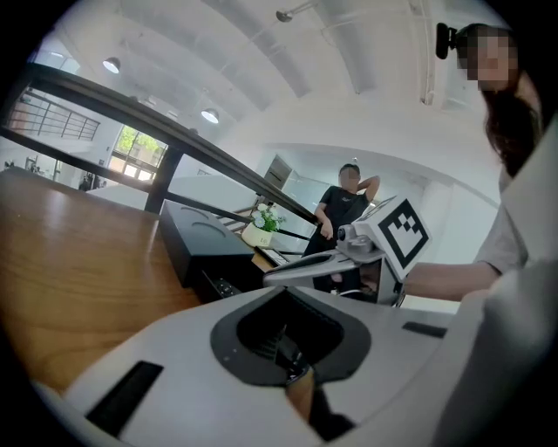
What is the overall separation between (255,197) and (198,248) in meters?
2.450

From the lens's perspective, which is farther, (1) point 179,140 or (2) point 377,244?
(1) point 179,140

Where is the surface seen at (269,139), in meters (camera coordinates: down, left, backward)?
(-1.903, 0.259, -2.662)

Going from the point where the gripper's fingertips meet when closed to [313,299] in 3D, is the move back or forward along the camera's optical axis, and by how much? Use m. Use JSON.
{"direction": "back", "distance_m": 0.026}

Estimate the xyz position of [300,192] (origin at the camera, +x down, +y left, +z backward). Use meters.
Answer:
(-0.997, -0.607, -4.111)

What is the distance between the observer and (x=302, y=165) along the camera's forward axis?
12.675 feet

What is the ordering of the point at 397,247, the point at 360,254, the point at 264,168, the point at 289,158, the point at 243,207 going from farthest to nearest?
the point at 289,158, the point at 264,168, the point at 243,207, the point at 360,254, the point at 397,247

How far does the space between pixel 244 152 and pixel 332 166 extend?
245.0 centimetres

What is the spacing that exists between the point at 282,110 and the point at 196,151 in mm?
3431

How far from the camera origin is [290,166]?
412.2 cm

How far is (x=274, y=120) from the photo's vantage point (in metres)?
2.747

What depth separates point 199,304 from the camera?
6.51 inches

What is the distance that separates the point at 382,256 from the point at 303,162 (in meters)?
4.140

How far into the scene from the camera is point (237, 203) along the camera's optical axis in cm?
226.3

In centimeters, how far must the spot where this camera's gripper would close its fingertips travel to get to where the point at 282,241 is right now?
395.1

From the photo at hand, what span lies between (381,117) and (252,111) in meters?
3.710

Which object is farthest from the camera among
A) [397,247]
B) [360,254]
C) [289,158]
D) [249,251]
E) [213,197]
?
[289,158]

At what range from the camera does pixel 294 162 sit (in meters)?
3.883

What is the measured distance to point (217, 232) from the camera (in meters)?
0.288

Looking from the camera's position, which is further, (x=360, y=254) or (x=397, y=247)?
(x=360, y=254)

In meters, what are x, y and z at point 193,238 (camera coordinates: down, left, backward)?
(0.027, 0.155, -0.206)

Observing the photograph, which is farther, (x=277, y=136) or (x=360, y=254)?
(x=277, y=136)

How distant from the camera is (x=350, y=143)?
1.576m

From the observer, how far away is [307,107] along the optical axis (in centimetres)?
219.7

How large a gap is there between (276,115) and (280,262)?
360.7cm

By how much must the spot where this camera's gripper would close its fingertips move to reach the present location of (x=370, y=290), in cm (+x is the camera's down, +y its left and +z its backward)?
(1.7, -8.5, -0.4)

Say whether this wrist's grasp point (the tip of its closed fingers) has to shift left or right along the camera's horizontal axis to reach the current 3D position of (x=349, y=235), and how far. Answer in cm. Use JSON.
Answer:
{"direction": "right", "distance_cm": 7.4}
